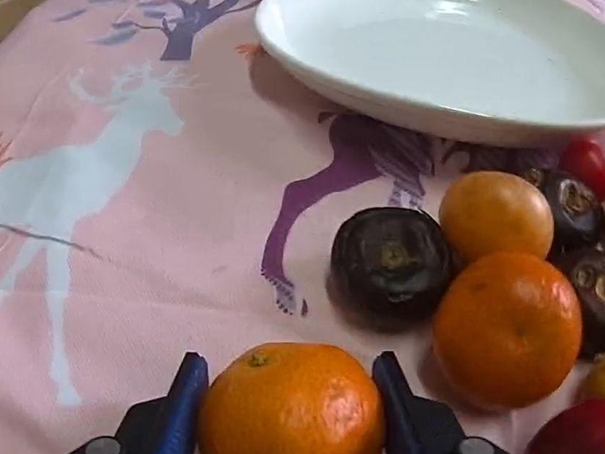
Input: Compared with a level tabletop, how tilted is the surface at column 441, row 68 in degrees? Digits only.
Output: 1
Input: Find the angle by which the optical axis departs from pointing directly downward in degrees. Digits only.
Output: 43
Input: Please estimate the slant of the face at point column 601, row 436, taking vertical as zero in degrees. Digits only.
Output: 74
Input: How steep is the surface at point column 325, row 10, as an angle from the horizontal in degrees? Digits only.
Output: 29
